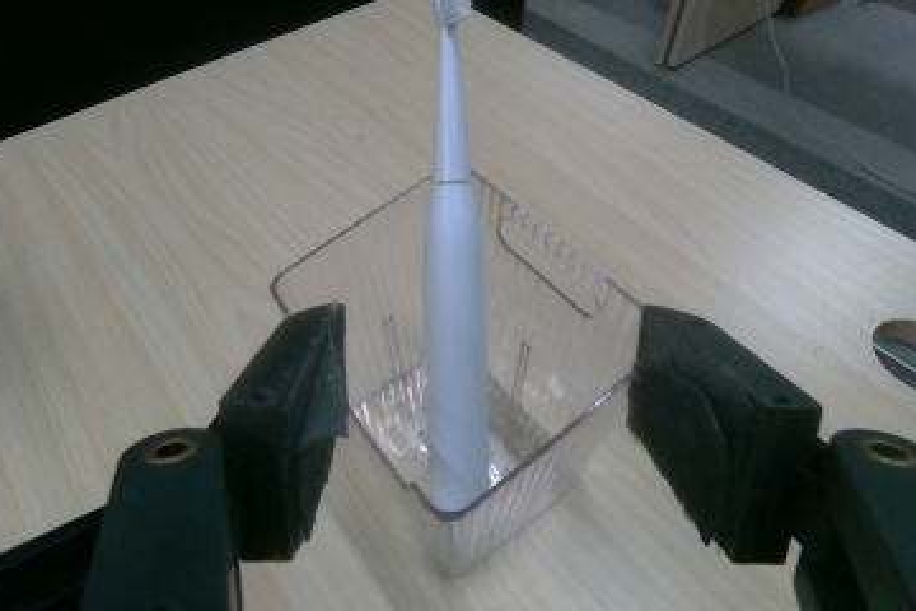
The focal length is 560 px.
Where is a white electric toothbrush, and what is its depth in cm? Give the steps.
Location: (454, 316)
Endpoints: (426, 256), (482, 255)
Apparent size = √((482 − 426)² + (256 − 255)²) = 56 px
Real size ≈ 2.1 cm
Depth = focal length × real size / apparent size = 560 × 2.1 / 56 = 21.0 cm
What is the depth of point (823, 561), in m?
0.064
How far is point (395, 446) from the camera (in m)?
0.270
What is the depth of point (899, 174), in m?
1.265
